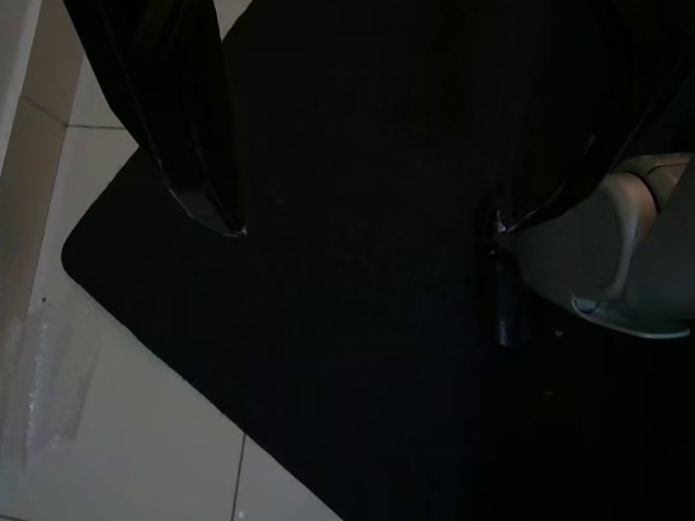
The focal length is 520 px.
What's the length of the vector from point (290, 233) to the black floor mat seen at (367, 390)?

21.3 centimeters

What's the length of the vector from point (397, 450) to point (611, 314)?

37.0 centimeters

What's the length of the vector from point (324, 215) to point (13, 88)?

40.7 centimeters

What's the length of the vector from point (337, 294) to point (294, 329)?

6.8 centimeters

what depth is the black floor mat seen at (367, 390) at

60.6 centimeters

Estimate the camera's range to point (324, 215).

64.3 centimeters

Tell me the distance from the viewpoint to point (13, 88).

61.2 centimeters

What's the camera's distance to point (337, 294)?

62.7 centimeters

